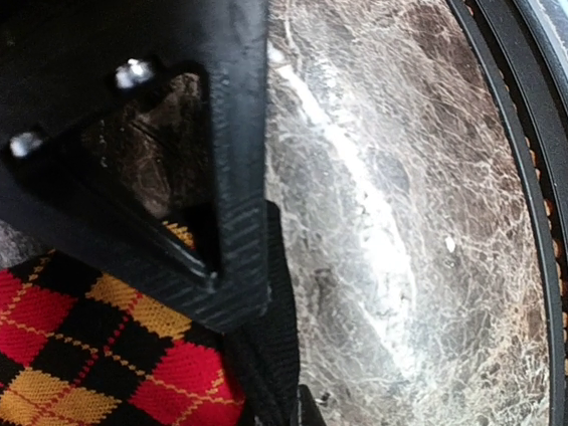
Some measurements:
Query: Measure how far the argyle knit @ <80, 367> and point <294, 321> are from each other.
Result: Just about 72 millimeters.
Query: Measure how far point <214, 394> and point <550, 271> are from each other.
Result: Just about 137 millimeters.
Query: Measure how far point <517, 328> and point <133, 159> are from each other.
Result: Just about 155 millimeters.
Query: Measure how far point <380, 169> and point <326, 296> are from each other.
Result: Just about 45 millimeters.
